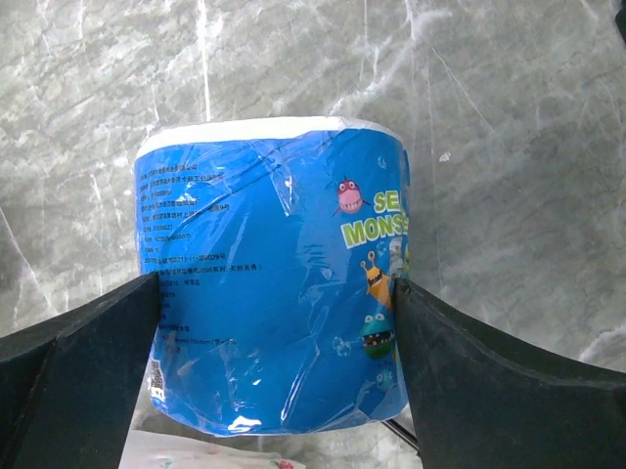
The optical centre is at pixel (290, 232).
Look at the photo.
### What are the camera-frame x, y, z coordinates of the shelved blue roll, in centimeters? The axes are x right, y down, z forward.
(-0.6, -0.3, 13.1)

